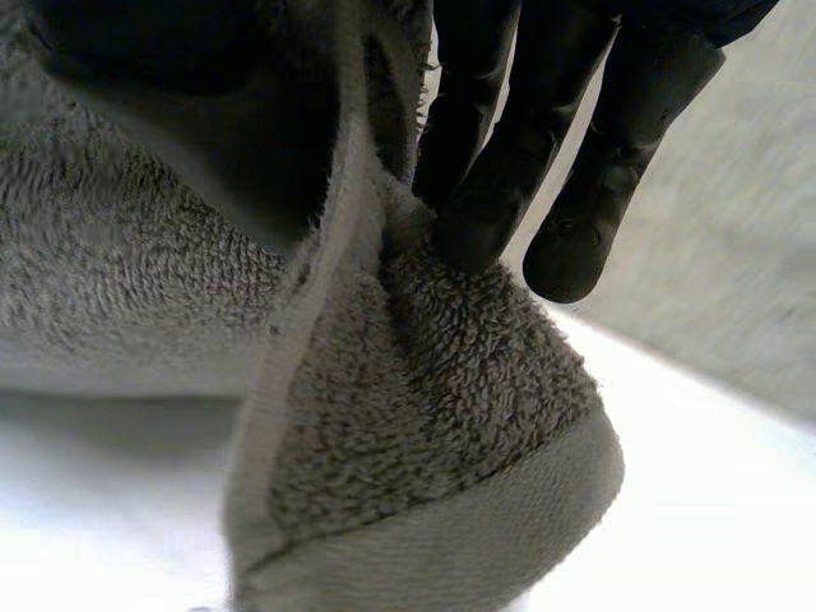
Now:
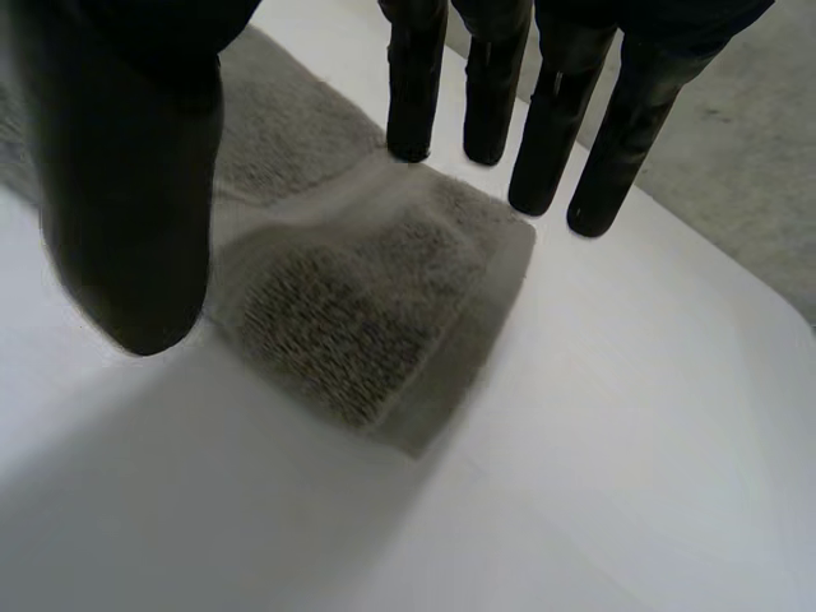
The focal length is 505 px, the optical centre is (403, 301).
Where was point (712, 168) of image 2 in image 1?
[808, 365]
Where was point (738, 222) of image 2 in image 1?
out of view
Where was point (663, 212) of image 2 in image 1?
[770, 417]
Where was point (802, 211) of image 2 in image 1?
out of view
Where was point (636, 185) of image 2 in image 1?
[728, 389]
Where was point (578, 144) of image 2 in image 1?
[653, 357]
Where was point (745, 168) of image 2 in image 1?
out of view
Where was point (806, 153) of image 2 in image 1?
out of view
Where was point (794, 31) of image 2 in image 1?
out of view
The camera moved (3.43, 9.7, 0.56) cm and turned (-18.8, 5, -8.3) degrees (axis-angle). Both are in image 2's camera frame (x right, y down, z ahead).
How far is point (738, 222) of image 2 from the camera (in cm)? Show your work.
Same point in image 1: out of view, so can't triangulate
Depth by eye ≈ 58.4 cm
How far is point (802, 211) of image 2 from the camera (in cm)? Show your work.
Same point in image 1: out of view, so can't triangulate
Depth by eye ≈ 55.3 cm
